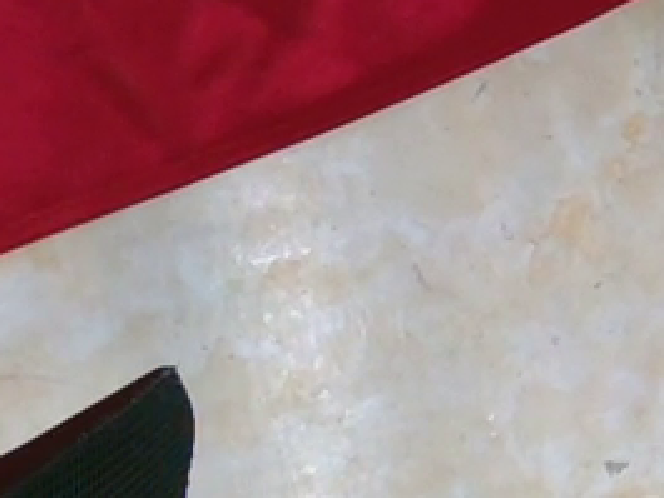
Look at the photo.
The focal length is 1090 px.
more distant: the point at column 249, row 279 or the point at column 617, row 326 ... the point at column 617, row 326
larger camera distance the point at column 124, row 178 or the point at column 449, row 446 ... the point at column 449, row 446
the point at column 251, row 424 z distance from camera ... 0.35m
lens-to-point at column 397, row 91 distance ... 0.37m
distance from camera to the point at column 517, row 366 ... 0.39m
